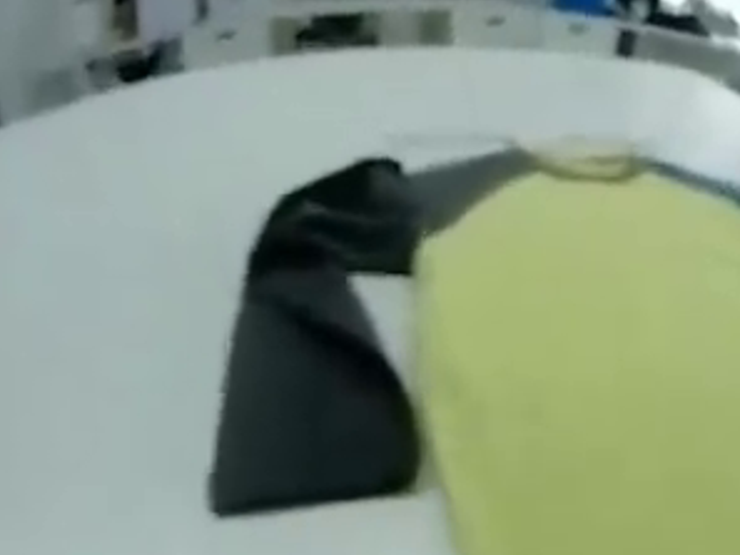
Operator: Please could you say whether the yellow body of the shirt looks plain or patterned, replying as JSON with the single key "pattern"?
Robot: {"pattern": "plain"}
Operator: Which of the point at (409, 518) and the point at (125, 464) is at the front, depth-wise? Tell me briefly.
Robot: It looks like the point at (409, 518) is nearer.
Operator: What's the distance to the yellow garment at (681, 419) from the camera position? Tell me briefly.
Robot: It's 0.196m away.
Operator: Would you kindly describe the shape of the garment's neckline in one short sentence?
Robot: The neckline is rounded.
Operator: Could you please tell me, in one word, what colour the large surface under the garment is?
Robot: White
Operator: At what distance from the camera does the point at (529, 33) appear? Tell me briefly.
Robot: Roughly 2.194m from the viewpoint.
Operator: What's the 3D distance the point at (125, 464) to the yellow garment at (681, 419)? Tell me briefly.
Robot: The distance is about 0.251m.
